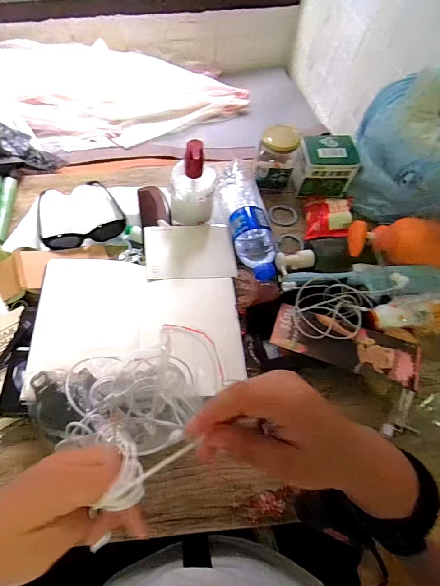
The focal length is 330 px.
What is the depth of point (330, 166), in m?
0.56
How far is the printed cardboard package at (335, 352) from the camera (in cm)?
43.6
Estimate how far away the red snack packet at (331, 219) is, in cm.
56.5
